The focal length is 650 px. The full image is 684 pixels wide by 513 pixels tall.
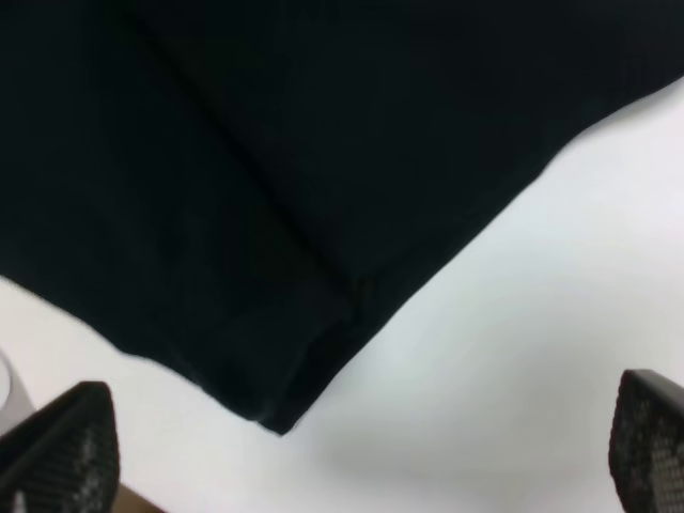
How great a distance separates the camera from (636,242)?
240 millimetres

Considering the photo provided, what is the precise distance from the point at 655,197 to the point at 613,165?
2.1cm

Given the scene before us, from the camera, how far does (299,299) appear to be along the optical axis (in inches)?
9.91

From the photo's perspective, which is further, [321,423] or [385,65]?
[321,423]

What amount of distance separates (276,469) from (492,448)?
0.325ft

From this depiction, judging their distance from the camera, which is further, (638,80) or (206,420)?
(206,420)

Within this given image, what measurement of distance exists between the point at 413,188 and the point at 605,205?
69mm

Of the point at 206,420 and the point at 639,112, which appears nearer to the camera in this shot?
the point at 639,112

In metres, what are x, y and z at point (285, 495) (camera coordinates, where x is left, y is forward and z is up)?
(0.028, 0.310, -0.113)

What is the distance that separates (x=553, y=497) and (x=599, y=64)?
0.184m

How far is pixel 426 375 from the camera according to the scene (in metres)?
0.258

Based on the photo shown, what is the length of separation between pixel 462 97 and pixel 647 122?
6.3 centimetres

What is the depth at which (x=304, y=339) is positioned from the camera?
0.255 meters

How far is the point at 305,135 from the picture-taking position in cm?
22.3

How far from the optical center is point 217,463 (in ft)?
1.013

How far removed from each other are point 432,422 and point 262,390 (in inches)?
2.80

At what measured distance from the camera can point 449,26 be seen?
0.206m

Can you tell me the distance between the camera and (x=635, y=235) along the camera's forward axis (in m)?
0.239

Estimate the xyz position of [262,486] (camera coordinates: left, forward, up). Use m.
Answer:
(0.039, 0.310, -0.108)

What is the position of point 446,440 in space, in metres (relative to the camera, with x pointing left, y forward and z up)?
(-0.043, 0.275, -0.077)

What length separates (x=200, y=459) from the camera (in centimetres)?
31.0
